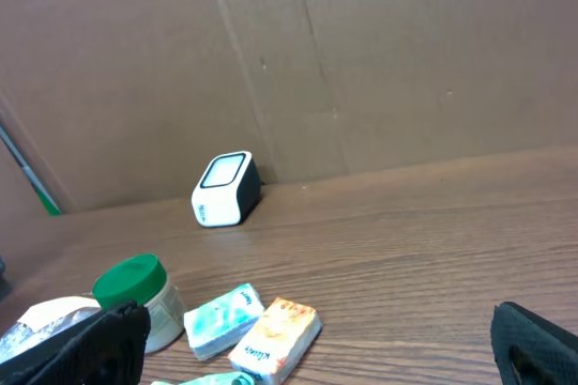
Operator: Tell me whether the jaws would still fall short of the round green lid located at 133,281 once pushed 9 centimetres along their axis. Return a boolean.
Robot: true
Operator: Test item: indicate whether the round green lid located at 133,281 is located left or right of the gripper.
Robot: left
